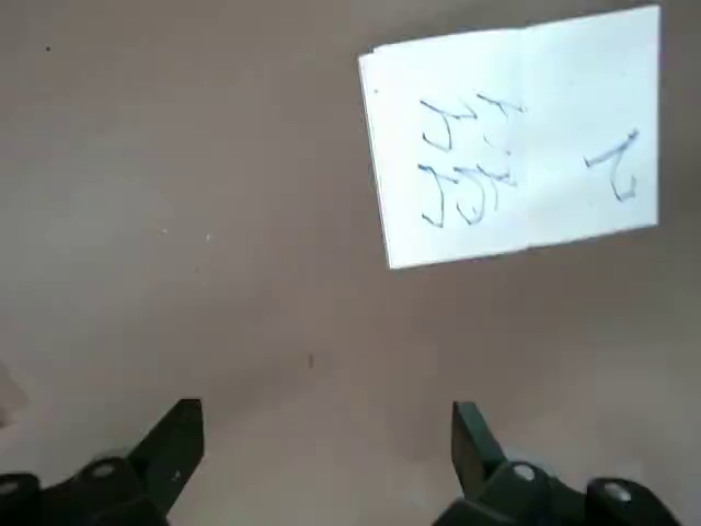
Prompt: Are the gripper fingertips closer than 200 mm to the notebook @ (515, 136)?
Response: No.

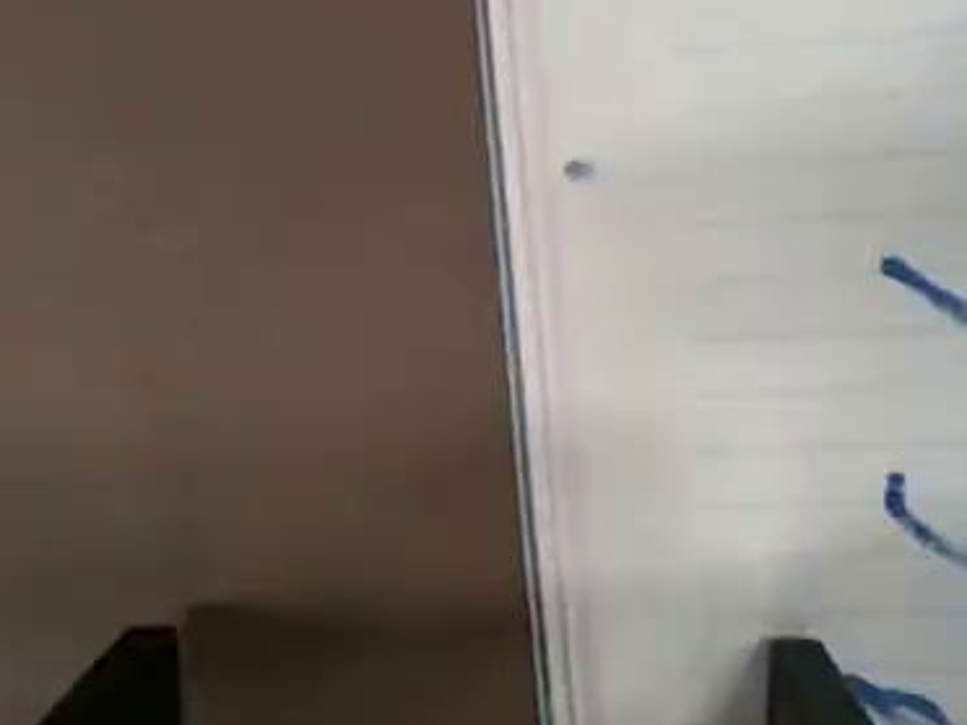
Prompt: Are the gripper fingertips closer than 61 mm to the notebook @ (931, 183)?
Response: No.

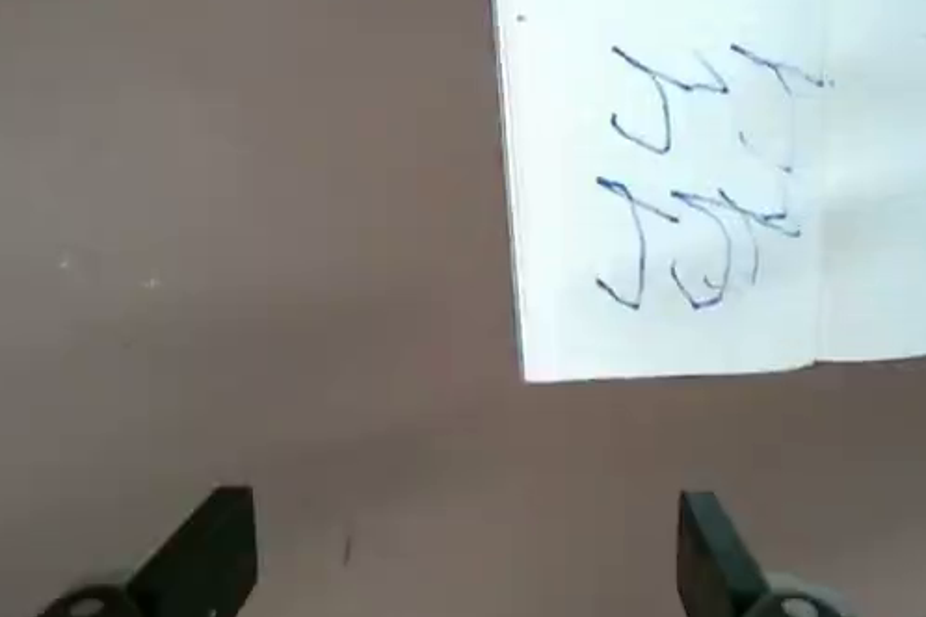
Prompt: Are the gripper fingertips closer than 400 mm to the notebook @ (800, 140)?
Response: Yes.

